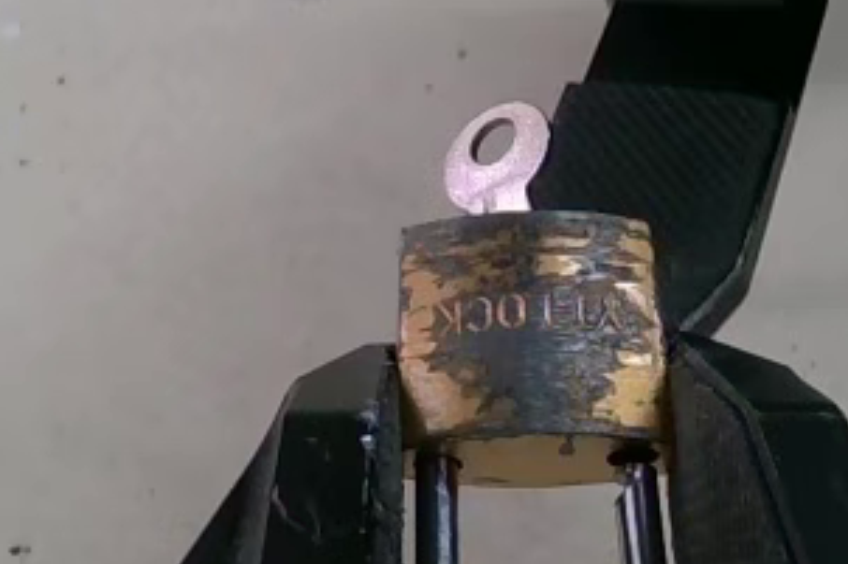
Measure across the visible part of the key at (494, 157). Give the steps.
Real size ≈ 1.0 cm
Opposite edges: (445, 157), (543, 157)
Apparent size = 543 - 445 = 98 px
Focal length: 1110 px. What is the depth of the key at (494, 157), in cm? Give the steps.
Depth = focal length * real size / apparent size = 1110 * 1.0 / 98 = 11.3 cm
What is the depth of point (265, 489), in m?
0.073
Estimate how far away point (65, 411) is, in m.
0.188
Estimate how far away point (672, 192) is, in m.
0.127
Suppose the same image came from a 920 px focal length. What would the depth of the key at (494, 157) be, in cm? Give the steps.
Depth = focal length * real size / apparent size = 920 * 1.0 / 98 = 9.4 cm
